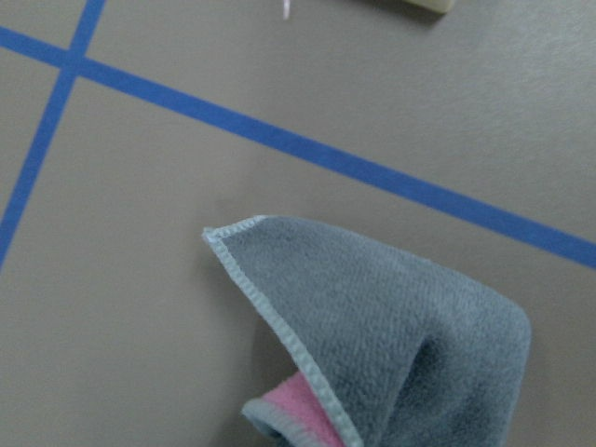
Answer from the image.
Operator: Work out how far the spot at [299, 284] is from the camera's viewpoint. Use mm.
Robot: 168 mm
Operator: Measure how far the spot at [273, 343] and the spot at [6, 81] are from each other. Use mm.
Robot: 191 mm
Operator: How far is the spot at [142, 372] from where the picture was taken (mm)?
Robot: 205 mm
Operator: Compute the depth of the spot at [307, 169] in camera coordinates. Use mm.
Robot: 197 mm
Operator: depth of the spot at [105, 188]
Use mm.
Robot: 211 mm
